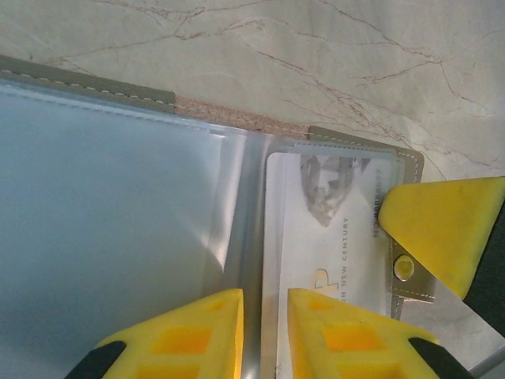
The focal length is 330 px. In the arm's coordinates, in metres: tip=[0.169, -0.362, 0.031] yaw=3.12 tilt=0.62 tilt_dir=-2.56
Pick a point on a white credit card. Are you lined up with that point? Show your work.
White credit card: pixel (328, 239)
Spot straight below the gripper: (255, 297)
Offset right in the image ≈ 0.028 m
Offset up in the image ≈ 0.014 m
Image right, in the arm's axes = (cos(yaw), sin(yaw)) = (cos(3.12), sin(3.12)) = (-1.000, 0.022)
Image up, in the arm's axes = (-sin(yaw), cos(yaw)) = (-0.022, -1.000)
Move = offset right × image right + offset up × image up = 0.028 × (-1.000, 0.022) + 0.014 × (-0.022, -1.000) = (-0.028, -0.013) m
Goal = tip + move = (0.169, -0.362) + (-0.028, -0.013) = (0.141, -0.375) m
Distance to move = √((-0.028)² + (-0.013)²) = 0.031 m
Lined up (within 0.02 m)? 0.031 ≥ 0.02, so no
